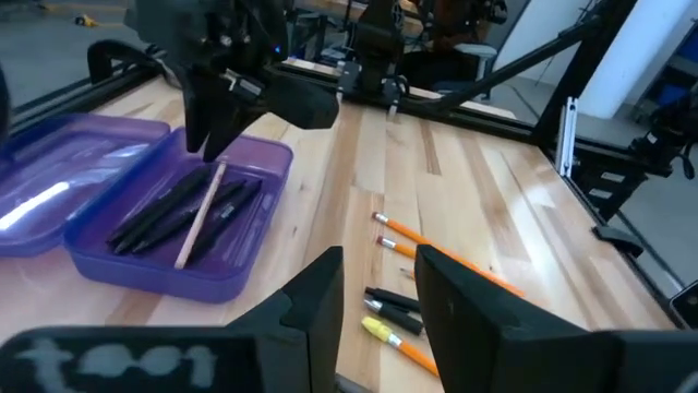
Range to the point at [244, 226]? The camera is 34.4 cm from the point at [244, 226].
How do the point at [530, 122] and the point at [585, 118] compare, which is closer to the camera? That would be the point at [530, 122].
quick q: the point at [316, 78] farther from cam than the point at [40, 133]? yes
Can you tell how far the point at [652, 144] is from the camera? 70.7 cm.
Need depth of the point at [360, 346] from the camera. Somewhere near 27.2 cm.
